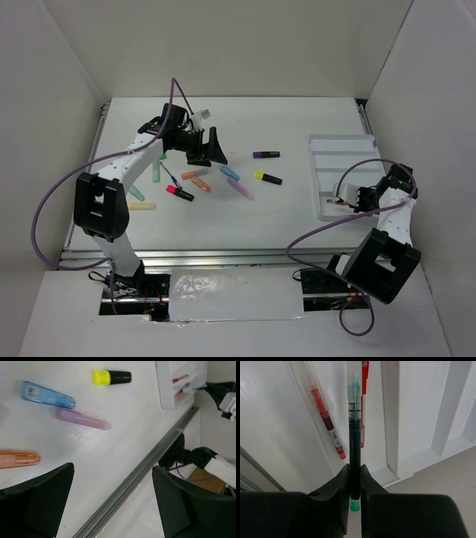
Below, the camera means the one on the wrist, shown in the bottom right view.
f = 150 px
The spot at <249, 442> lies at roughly 17.2 centimeters from the camera.
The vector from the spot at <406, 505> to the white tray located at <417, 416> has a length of 22.8 centimeters.
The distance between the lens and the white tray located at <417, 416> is 23.5 centimeters.
